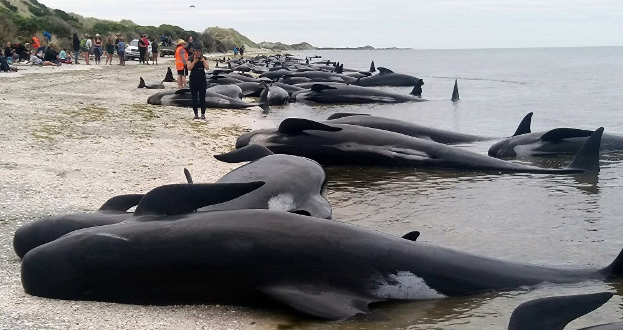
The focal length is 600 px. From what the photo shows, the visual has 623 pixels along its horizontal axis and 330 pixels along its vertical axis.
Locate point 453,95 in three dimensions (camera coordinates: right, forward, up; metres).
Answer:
(5.33, 22.47, 2.59)

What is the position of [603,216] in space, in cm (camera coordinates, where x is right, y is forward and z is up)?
(310, 638, -54)

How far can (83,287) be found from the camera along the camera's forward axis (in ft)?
12.8

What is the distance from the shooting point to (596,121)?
16328 mm

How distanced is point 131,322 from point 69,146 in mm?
5575

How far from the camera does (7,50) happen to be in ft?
86.0

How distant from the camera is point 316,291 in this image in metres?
3.87

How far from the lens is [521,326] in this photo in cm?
306

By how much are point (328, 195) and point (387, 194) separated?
2.38 feet

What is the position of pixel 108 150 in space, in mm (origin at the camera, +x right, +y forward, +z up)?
(-2920, 8641, 215)

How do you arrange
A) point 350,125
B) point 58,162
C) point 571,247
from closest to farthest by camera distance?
point 571,247, point 58,162, point 350,125

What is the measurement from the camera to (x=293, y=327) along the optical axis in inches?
148

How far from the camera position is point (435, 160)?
8695mm

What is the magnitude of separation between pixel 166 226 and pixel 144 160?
176 inches

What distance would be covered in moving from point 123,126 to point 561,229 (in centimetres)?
800

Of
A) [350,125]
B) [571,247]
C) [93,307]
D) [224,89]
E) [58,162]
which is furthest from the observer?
[224,89]

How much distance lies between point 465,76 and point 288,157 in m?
41.1

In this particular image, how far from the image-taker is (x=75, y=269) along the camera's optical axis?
3.89 metres

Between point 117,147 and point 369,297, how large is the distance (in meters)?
5.99

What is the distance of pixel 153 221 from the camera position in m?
4.05

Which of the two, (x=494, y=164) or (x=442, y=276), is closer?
(x=442, y=276)

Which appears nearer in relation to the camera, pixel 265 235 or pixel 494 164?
pixel 265 235

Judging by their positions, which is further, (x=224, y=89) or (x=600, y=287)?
(x=224, y=89)
